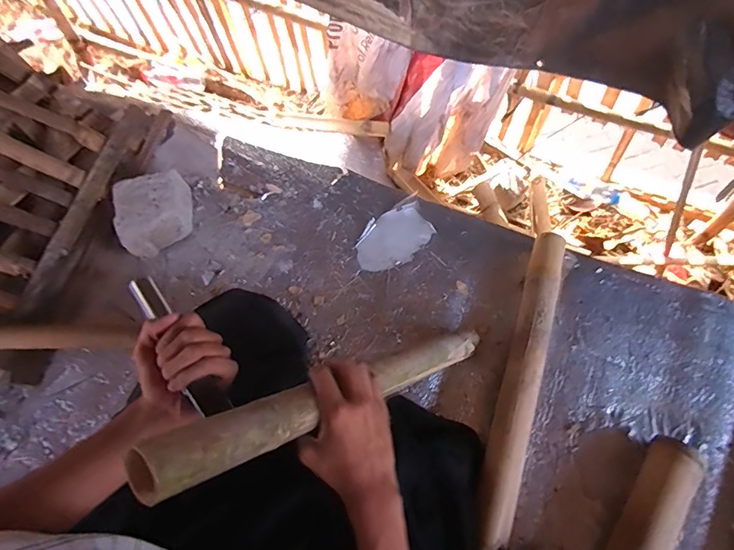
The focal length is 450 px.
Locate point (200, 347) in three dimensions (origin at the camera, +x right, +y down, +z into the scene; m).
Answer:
(-0.181, 0.079, 0.509)

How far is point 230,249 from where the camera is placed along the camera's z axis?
869 mm

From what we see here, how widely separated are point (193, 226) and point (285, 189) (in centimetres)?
18.8

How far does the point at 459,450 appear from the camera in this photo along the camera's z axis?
0.649 metres

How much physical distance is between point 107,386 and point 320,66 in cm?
138.1

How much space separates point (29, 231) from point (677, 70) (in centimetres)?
127.6

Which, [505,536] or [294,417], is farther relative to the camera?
[505,536]

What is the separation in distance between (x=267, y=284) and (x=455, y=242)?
357 millimetres

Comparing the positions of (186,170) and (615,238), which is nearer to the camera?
(186,170)

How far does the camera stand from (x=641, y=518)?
58.1 cm

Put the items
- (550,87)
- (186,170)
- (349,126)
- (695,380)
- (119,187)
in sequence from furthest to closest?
(349,126), (550,87), (186,170), (119,187), (695,380)

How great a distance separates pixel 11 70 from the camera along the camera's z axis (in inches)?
34.79

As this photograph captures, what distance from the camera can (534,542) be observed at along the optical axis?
2.077 feet

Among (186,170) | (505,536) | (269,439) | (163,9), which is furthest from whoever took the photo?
(163,9)

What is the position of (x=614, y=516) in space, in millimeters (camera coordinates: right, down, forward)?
(349, 339, 614)

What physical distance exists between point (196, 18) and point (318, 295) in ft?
4.720

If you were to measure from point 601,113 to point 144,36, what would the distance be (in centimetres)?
184.4

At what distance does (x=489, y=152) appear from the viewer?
1549mm

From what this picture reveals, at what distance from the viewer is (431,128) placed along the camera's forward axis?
4.349 feet

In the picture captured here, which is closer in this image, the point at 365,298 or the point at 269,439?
the point at 269,439

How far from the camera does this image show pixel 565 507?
650 millimetres

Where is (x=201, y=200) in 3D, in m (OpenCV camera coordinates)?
(-0.323, -0.148, 0.915)

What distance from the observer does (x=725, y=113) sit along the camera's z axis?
0.879 m
